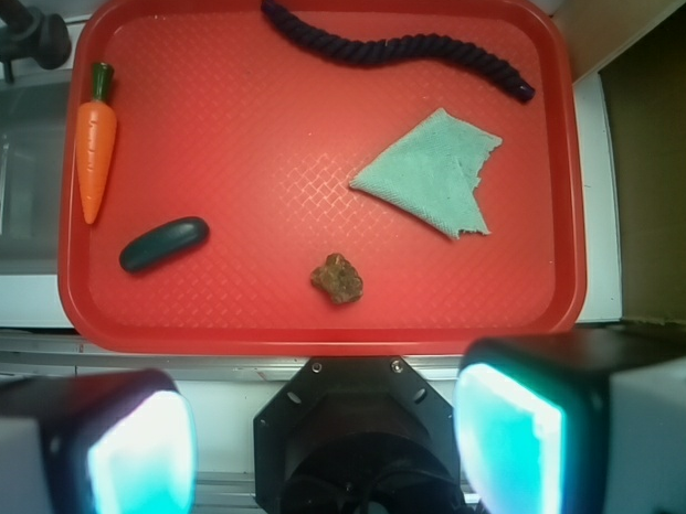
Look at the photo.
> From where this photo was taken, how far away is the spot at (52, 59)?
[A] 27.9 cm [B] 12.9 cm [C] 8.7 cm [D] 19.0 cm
A
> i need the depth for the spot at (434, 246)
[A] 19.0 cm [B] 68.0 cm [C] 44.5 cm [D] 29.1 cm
D
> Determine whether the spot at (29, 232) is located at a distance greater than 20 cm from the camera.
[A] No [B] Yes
B
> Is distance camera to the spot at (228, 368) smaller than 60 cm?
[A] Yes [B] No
A
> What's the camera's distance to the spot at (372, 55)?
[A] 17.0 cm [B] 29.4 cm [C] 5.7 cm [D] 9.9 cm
B
